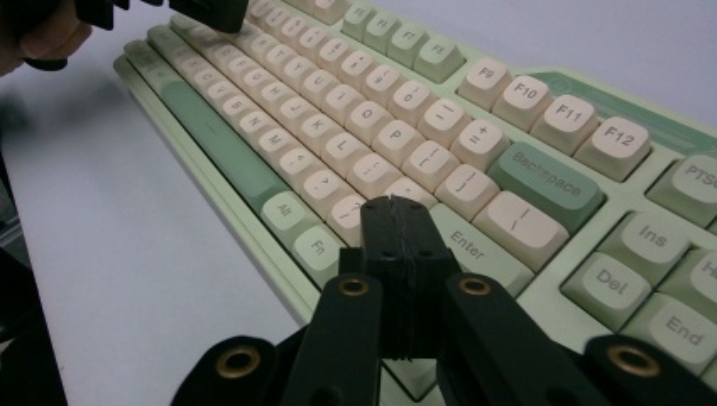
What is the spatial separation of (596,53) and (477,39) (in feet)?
0.22

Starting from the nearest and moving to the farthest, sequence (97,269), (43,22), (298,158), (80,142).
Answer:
(298,158) < (97,269) < (43,22) < (80,142)

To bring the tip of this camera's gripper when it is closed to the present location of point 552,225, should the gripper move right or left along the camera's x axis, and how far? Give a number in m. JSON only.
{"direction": "right", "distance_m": 0.055}

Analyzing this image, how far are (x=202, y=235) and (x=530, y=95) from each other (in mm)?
164

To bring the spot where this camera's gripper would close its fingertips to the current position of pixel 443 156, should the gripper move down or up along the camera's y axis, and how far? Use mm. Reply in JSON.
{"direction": "up", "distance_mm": 25}

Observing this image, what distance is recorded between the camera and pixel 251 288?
165 mm

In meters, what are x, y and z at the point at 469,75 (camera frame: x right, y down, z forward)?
(0.049, -0.055, 0.160)

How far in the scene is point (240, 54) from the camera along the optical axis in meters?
0.22

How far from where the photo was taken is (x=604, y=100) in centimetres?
14.7

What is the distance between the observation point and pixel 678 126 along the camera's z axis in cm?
13.4

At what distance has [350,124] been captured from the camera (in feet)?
0.55

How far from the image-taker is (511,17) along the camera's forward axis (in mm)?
234

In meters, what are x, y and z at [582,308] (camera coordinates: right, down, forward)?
(0.069, 0.033, 0.113)

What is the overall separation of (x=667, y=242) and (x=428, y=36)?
13.1cm

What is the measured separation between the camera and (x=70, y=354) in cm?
16.3

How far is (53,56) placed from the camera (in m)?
0.23

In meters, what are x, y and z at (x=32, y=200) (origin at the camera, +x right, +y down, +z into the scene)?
(-0.200, -0.001, 0.225)

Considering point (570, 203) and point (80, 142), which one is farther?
point (80, 142)

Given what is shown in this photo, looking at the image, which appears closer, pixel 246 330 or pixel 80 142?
pixel 246 330

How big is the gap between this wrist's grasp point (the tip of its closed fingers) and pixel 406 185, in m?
0.04

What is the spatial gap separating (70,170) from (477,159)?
0.818ft

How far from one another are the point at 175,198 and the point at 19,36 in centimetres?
14.0

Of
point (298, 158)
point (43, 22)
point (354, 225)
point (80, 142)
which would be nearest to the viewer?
point (354, 225)

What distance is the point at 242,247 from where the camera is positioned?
175mm

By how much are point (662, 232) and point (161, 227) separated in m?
0.21

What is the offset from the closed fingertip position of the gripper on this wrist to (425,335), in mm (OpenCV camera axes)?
(5, 21, -38)
